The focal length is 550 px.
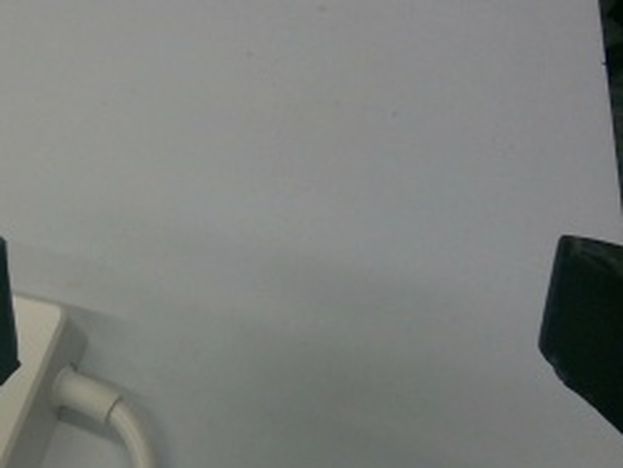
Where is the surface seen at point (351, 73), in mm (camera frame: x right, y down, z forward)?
(19, -79, 271)

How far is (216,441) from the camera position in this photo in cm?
17.5

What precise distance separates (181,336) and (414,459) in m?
0.086

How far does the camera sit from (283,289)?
0.677 ft

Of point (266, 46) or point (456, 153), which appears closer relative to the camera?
point (456, 153)

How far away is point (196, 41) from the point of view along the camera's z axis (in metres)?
0.274

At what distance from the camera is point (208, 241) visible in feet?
0.700

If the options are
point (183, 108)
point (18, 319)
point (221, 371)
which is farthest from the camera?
point (183, 108)

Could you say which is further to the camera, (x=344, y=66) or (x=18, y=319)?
(x=344, y=66)

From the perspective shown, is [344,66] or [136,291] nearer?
[136,291]

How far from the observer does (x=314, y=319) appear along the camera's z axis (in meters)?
0.201

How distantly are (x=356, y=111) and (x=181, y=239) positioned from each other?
4.09 inches

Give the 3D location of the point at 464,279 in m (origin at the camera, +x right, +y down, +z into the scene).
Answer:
(0.056, 0.017, 0.218)

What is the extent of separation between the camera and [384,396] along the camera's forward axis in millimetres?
190

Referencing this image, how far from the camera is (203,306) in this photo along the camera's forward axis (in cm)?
19.9

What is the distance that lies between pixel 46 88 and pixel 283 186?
0.419ft

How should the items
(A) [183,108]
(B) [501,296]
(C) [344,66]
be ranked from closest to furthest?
(B) [501,296]
(A) [183,108]
(C) [344,66]

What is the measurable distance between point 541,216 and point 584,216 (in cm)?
1.7

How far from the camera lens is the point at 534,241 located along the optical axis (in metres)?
0.231

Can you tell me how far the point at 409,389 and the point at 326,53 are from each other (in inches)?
6.65

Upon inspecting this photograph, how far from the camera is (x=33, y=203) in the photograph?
8.37 inches

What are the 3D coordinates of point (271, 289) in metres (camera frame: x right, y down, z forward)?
(-0.016, 0.021, 0.206)

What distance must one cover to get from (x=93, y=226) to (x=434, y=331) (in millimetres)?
136
